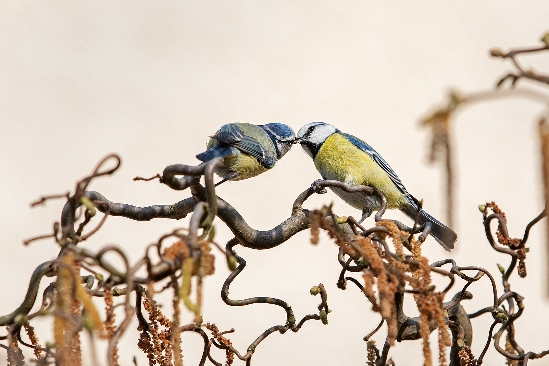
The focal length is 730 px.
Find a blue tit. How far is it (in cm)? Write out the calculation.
Pixel: (364, 172)
Endpoints: (301, 128), (453, 243)
Apparent size = √((453 - 301)² + (243 - 128)²) = 191 px
Physical size ≈ 11.5 cm
Depth = focal length × physical size / apparent size = 730 × 11.5 / 191 = 44.0 cm
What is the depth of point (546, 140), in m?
0.214
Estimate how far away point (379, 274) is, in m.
0.242
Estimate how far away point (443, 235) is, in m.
0.411
